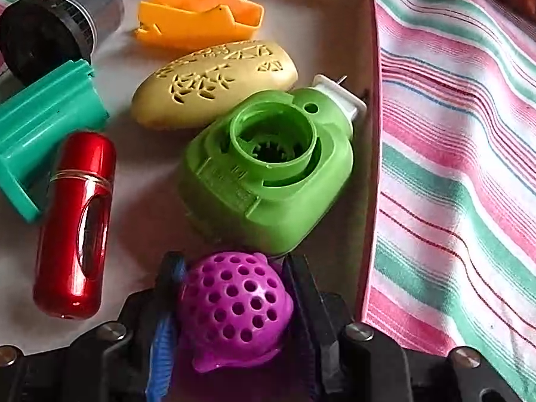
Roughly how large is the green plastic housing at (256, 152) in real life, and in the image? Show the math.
True span ~ 4.7 cm
Opposite edges: (219, 118), (325, 214)
Apparent span = sqrt((325 - 219)**2 + (214 - 118)**2) = 143 px
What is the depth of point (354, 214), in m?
0.126
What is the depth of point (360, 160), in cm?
13.2
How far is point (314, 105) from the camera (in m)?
0.131
